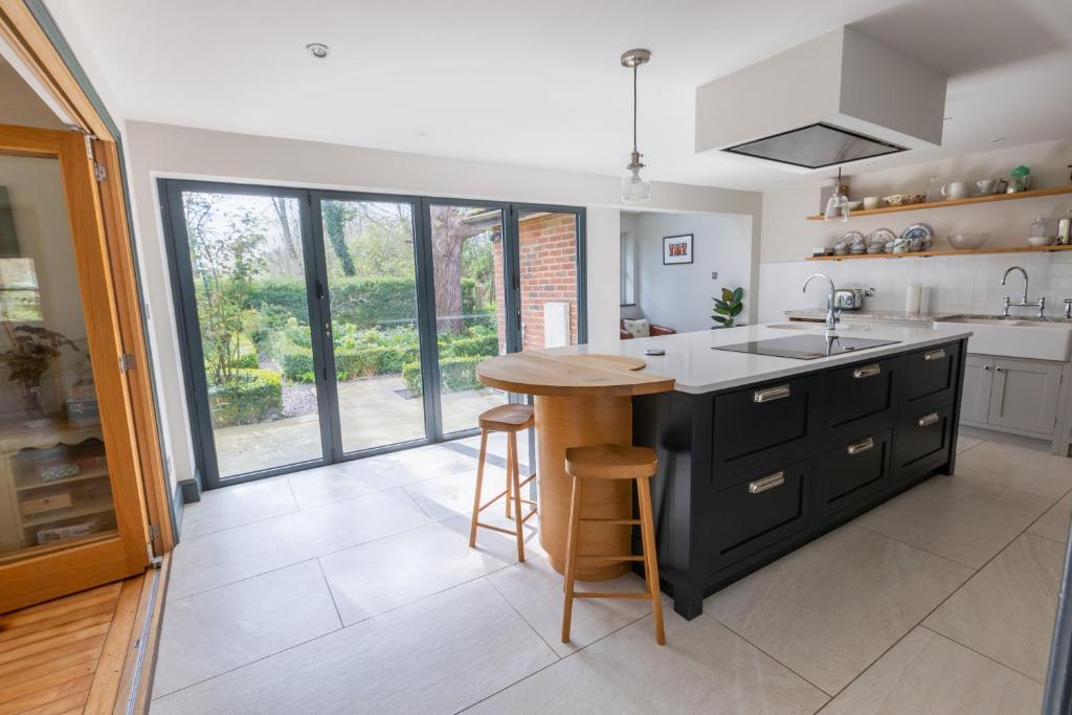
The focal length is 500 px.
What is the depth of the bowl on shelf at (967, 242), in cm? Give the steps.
Opposite edges: (947, 239), (986, 239)
True size ≈ 33.8 cm
Size in the image = 986 - 947 = 39 px
Distance from the camera = focal length × true size / size in the image = 500 × 33.8 / 39 = 433.3 cm
